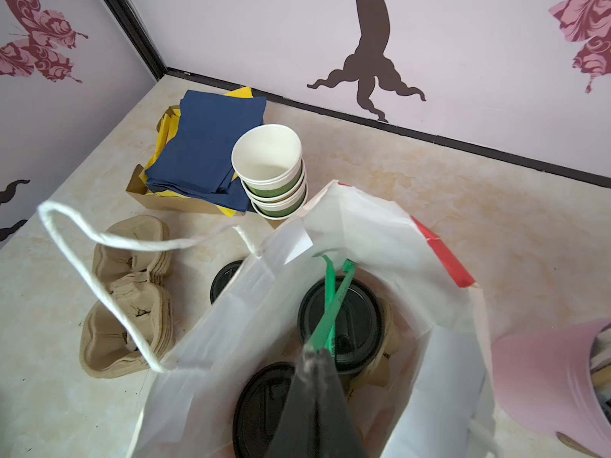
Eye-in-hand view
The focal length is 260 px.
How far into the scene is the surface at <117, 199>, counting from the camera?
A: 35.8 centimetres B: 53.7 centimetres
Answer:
B
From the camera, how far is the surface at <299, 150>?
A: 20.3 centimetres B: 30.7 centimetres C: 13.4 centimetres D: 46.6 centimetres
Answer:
B
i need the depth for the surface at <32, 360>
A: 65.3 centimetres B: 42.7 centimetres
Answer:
B
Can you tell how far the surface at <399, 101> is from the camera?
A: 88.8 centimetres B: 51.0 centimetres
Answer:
B
